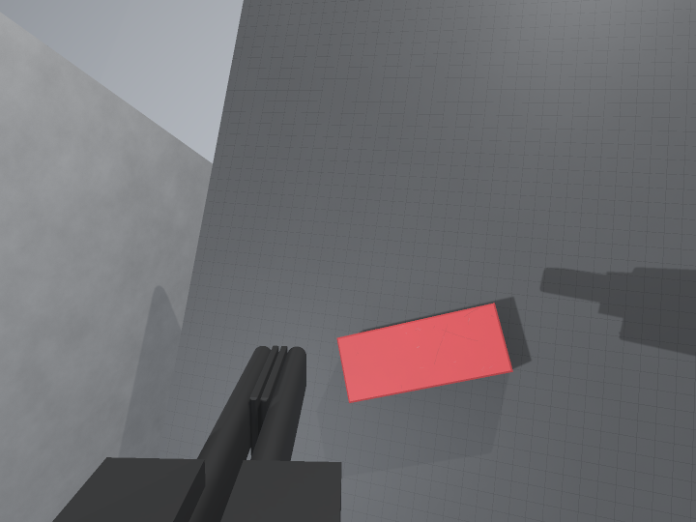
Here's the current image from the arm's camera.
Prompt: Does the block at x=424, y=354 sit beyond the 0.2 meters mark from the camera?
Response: Yes

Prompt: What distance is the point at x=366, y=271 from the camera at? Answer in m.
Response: 0.361 meters

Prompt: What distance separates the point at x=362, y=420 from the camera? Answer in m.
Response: 0.343 meters

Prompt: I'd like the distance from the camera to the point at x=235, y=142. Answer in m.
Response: 0.410 meters

